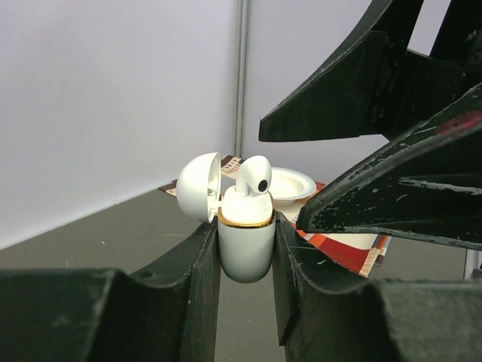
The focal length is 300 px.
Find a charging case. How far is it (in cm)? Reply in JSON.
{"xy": [246, 225], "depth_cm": 10.6}
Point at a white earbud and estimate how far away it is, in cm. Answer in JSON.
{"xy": [253, 179], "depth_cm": 12.4}
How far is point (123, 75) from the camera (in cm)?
67.3
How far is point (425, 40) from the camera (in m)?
0.672
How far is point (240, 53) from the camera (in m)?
0.947
